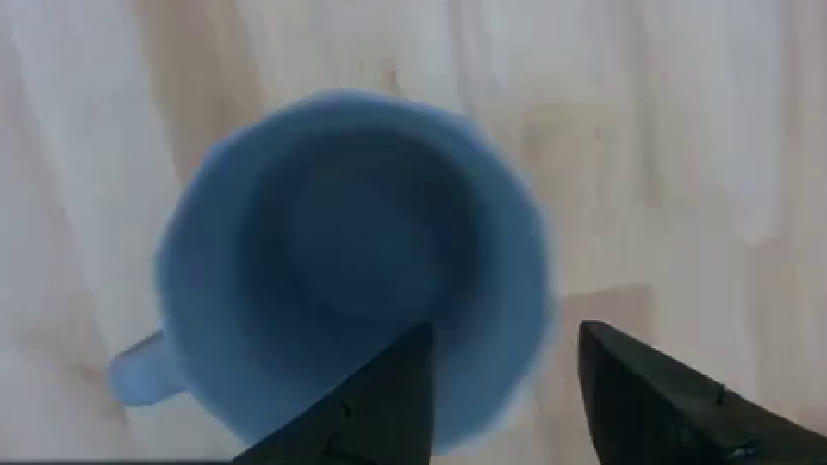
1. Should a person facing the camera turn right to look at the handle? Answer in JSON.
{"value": "yes"}
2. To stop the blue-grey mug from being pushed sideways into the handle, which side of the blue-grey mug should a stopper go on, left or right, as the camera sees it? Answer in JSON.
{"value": "left"}
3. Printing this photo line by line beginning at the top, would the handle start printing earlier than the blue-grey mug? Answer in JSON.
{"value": "no"}
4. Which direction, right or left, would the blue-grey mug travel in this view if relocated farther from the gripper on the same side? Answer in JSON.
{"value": "left"}
